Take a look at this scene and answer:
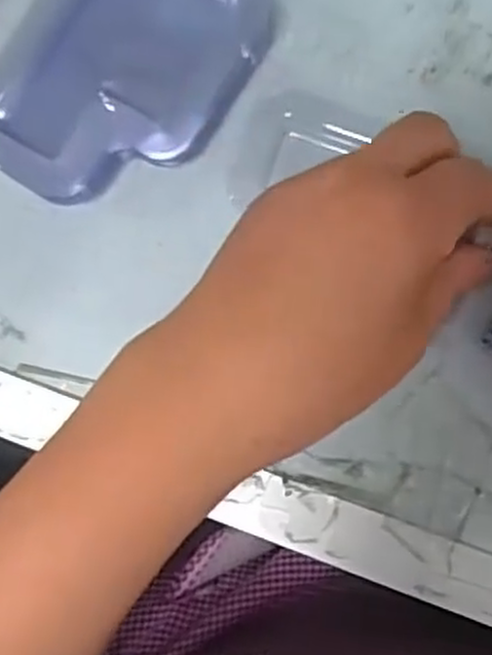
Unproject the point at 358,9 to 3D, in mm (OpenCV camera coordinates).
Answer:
(45, -126, 307)

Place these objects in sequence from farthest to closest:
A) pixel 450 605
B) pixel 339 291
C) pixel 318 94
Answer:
1. pixel 318 94
2. pixel 450 605
3. pixel 339 291

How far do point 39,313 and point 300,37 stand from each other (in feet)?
0.495

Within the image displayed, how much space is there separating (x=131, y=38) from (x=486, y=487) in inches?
8.45

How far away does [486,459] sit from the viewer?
28.4 centimetres

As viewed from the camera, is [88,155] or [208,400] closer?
[208,400]

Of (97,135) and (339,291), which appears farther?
(97,135)

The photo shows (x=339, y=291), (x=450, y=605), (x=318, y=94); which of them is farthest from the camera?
(x=318, y=94)

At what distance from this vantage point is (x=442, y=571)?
0.281 m

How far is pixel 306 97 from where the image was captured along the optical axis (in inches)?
12.05

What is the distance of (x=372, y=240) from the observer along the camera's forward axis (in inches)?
8.29

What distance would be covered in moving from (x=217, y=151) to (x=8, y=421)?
0.443 ft

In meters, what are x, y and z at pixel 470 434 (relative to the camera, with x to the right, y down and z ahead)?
(0.085, 0.040, 0.285)

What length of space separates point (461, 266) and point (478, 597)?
4.83 inches

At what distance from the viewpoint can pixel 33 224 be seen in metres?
0.310

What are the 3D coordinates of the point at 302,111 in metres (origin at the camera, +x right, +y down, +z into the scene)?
(0.022, -0.085, 0.305)

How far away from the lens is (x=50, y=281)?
0.310 metres

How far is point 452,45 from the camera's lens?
30.0 cm

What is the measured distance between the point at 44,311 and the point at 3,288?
1.9 centimetres

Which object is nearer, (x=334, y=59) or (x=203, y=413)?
(x=203, y=413)

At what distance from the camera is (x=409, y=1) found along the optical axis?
303 millimetres

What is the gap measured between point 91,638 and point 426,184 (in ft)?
0.585

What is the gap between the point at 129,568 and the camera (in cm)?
23.5
